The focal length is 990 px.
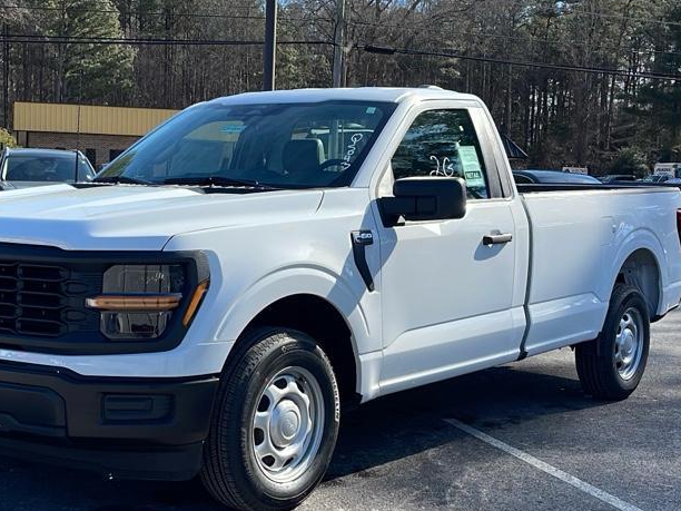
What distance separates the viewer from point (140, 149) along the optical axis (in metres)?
5.91

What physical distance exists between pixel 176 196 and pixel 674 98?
64.5m

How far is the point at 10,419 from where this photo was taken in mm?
3951

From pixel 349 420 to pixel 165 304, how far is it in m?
2.68

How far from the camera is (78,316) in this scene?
3935 millimetres

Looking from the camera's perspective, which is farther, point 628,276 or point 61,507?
point 628,276

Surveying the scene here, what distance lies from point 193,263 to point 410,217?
1298mm

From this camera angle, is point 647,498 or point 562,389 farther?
point 562,389

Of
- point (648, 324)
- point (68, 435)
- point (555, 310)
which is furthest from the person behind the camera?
point (648, 324)

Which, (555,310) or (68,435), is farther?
(555,310)

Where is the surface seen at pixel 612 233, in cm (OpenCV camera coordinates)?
(183, -15, 686)

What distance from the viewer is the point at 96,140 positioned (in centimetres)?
5515

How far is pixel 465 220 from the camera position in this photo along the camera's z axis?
5.46 meters

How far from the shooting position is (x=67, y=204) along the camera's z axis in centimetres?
440

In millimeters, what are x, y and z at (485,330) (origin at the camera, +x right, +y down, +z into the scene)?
(807, 418, 5614)

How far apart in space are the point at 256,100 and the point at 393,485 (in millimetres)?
2388

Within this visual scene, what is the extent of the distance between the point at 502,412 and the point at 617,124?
73507mm

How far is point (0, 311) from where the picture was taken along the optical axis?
4.09m

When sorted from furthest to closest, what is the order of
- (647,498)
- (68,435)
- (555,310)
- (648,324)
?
1. (648,324)
2. (555,310)
3. (647,498)
4. (68,435)

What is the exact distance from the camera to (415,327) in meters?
5.15

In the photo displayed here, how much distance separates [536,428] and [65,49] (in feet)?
257

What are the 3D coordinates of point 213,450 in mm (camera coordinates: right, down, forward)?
(-540, 827, 4162)

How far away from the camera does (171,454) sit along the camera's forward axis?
4.00 meters
